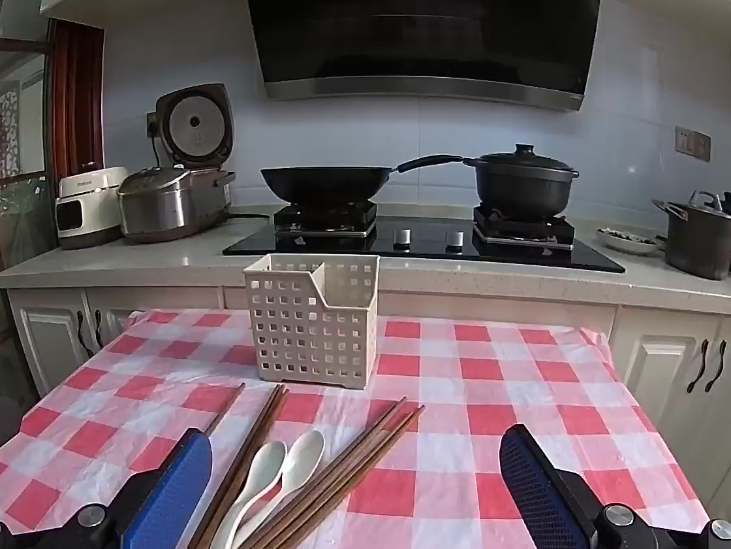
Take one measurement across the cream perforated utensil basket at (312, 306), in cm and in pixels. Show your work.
Actual span: about 16.1 cm
Opposite edges: (309, 381), (311, 256)
Span in pixels = sqrt((311 - 309)^2 + (381 - 256)^2) = 125 px
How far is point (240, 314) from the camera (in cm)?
72.8
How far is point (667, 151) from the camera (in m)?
0.957
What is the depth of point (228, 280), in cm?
69.9
